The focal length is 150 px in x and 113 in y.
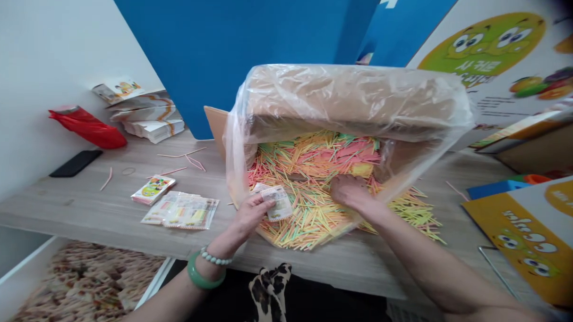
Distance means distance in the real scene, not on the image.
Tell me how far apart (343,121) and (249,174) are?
290mm

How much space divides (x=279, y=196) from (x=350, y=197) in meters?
0.167

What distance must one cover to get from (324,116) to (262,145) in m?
0.247

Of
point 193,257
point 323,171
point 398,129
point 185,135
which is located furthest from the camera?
point 185,135

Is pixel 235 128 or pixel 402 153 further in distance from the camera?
pixel 402 153

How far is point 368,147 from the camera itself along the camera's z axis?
502mm

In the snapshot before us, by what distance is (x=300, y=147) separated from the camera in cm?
50.2

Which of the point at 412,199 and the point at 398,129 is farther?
the point at 412,199

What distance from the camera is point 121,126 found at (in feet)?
1.929

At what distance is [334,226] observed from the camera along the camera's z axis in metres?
0.377

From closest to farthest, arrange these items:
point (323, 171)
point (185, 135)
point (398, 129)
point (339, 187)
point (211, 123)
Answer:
point (398, 129) < point (211, 123) < point (339, 187) < point (323, 171) < point (185, 135)

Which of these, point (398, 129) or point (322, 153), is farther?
point (322, 153)

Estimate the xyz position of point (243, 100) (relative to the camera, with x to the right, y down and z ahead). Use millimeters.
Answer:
(-85, -156, 284)

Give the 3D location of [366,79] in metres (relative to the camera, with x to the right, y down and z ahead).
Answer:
(0.129, -0.177, 0.268)

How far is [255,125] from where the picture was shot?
29.2 cm

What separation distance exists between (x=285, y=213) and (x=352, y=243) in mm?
201

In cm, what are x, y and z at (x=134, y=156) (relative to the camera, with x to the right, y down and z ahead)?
(-58.9, -2.6, 50.4)

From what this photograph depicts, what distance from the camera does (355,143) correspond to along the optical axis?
50.8 centimetres

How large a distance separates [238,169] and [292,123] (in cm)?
18.2

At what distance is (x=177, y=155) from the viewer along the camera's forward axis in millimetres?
526

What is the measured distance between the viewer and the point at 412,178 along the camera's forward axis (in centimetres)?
37.6

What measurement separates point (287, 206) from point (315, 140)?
29.3cm

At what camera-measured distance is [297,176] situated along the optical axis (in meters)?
0.484
